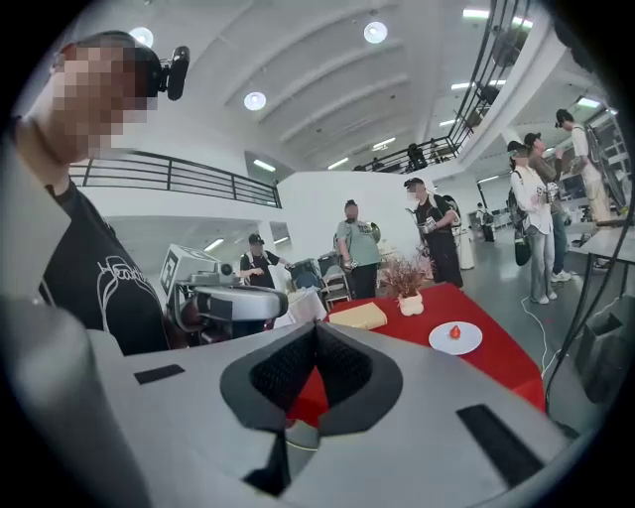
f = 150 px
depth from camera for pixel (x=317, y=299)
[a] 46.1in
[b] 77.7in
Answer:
b
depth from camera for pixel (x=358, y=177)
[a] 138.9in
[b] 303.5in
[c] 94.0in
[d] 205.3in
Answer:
a
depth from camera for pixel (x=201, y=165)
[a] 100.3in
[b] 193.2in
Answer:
a
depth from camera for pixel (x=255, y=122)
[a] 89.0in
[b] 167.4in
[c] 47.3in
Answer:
b
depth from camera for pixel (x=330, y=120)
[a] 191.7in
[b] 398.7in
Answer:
a
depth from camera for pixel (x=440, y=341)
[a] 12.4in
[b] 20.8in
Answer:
a
